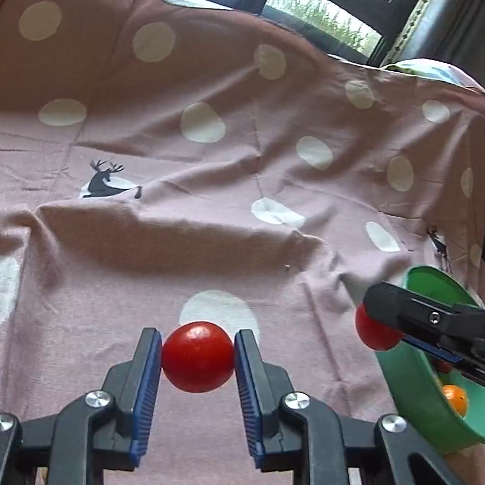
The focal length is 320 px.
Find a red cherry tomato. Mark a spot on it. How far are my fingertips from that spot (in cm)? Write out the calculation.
Where the fingertips would meet: pixel (201, 342), depth ≈ 13.1 cm
Red cherry tomato: pixel (198, 357), depth ≈ 10.9 cm
Ahead = object depth − fingertip depth = 10.9 − 13.1 = -2.2 cm
Right of the fingertips ≈ -0.1 cm
Down from the fingertips ≈ 0.0 cm
Total distance = √(ahead² + right² + down²) = √((-2.2)² + (-0.1)² + 0.0²) = 2.2 cm
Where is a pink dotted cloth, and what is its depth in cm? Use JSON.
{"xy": [95, 240], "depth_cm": 24.6}
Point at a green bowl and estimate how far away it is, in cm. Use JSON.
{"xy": [411, 388], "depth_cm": 19.4}
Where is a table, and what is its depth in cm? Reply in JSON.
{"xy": [253, 98], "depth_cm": 45.8}
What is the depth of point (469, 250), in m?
0.529
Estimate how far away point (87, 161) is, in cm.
32.9
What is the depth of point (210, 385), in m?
0.113
